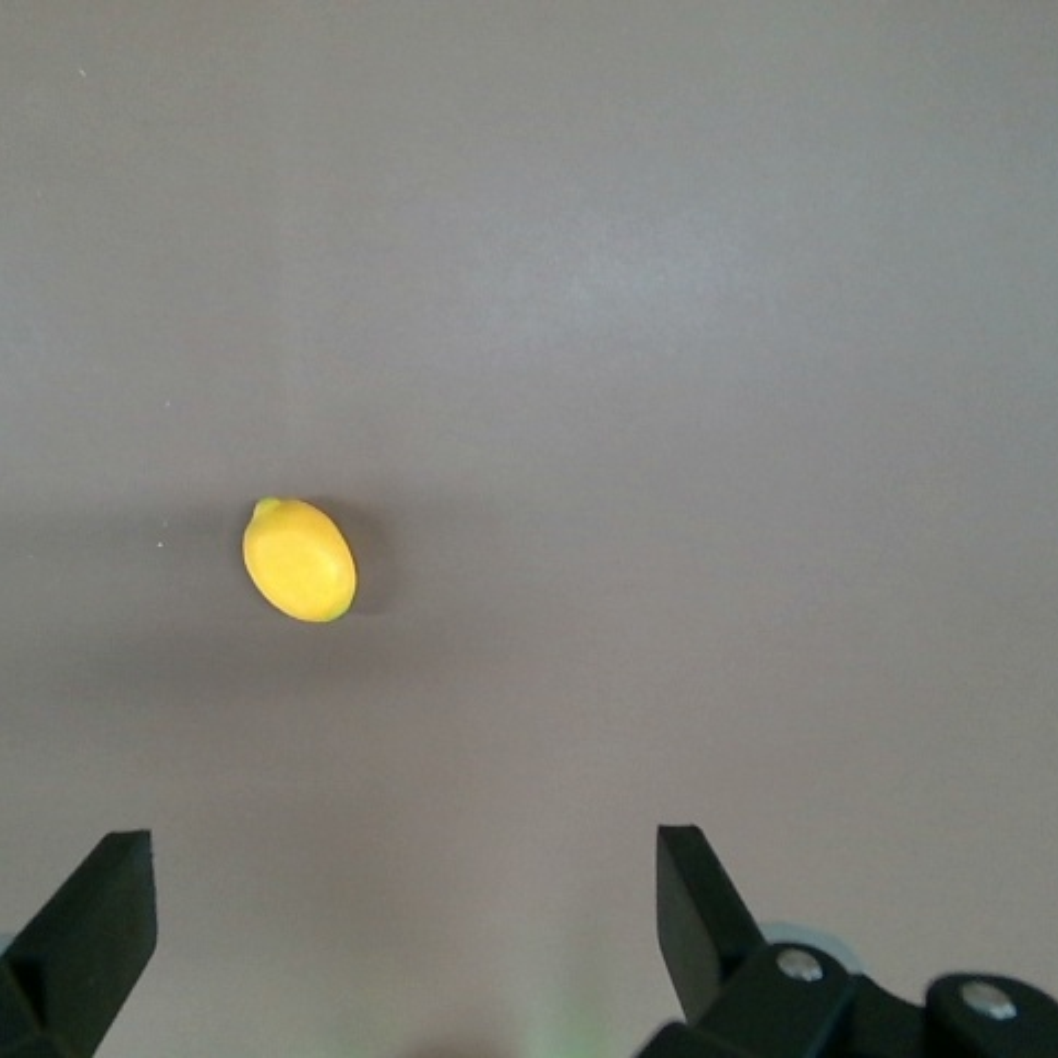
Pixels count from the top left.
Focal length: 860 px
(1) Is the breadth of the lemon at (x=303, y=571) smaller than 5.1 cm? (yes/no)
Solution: no
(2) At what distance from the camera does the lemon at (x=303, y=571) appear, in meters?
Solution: 0.543
